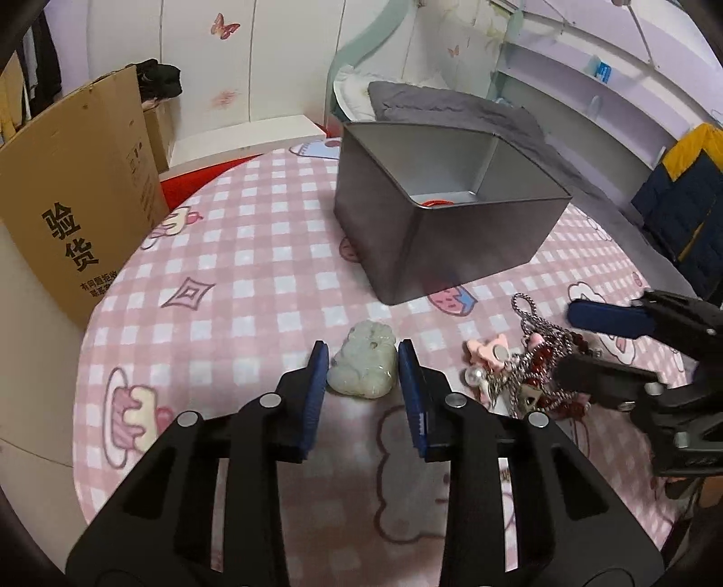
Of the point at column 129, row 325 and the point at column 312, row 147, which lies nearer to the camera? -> point at column 129, row 325
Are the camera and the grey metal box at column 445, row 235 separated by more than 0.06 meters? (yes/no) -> Yes
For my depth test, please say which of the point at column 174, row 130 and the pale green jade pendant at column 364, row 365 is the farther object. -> point at column 174, row 130
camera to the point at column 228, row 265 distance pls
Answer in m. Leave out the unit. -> 0.153
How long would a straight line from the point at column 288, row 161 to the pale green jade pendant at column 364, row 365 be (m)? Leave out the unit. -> 0.201
